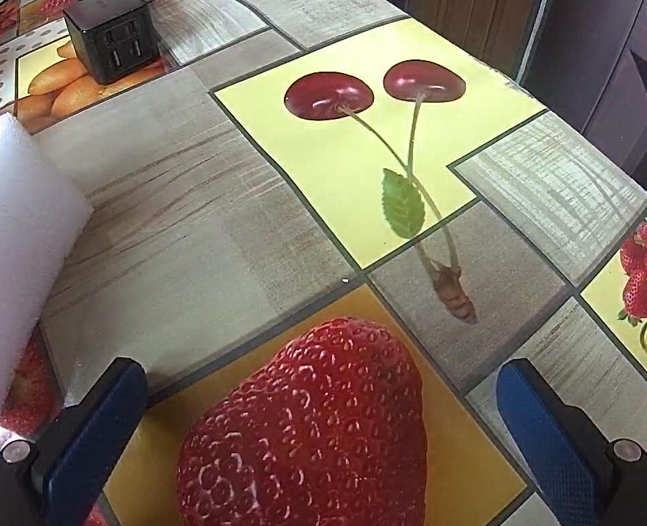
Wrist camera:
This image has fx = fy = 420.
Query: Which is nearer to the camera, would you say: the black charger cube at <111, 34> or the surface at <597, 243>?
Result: The surface at <597, 243>.
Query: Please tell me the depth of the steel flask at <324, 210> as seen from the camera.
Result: Not in this picture.
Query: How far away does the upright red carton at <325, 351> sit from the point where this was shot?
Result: Not visible.
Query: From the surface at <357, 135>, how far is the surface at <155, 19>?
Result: 18.2 centimetres.
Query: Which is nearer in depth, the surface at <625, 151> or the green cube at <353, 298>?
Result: Not in this picture.
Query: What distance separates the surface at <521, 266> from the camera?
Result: 12.5 centimetres.
